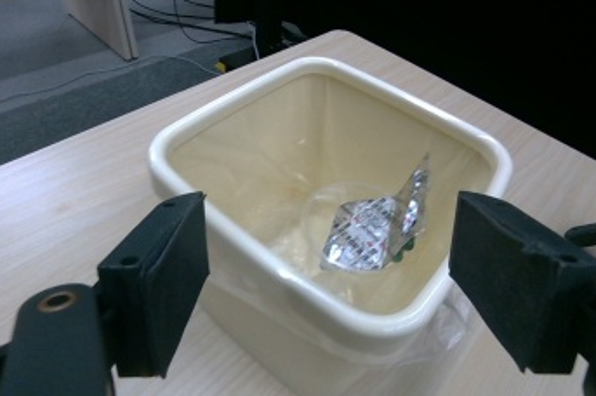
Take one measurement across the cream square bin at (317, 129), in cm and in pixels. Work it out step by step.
Real span ≈ 14.8 cm
Edge pixels: (151, 149), (449, 288)
Span in the image = √((449 − 151)² + (288 − 149)²) = 329 px
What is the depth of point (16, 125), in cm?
126.8
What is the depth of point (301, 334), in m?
0.171
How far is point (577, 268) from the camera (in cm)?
6.5
